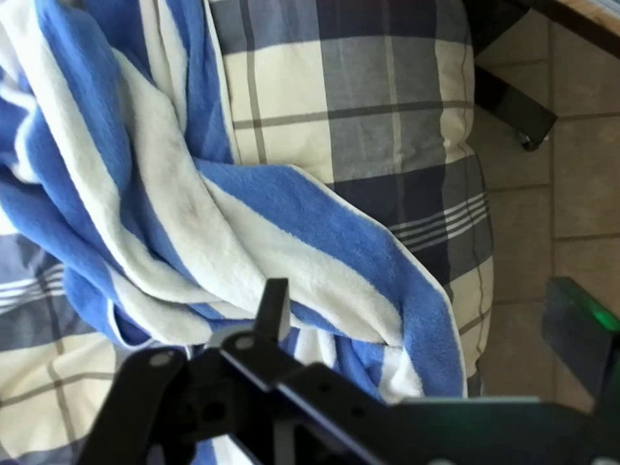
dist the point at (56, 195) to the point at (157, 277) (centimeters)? About 14.5 centimeters
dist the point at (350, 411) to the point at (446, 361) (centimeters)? About 47.4 centimeters
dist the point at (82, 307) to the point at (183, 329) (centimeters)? About 12.3 centimeters
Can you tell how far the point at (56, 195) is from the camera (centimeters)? About 52.4 centimeters
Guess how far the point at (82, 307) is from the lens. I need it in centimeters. About 54.2 centimeters
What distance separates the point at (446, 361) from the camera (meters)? About 0.521 meters
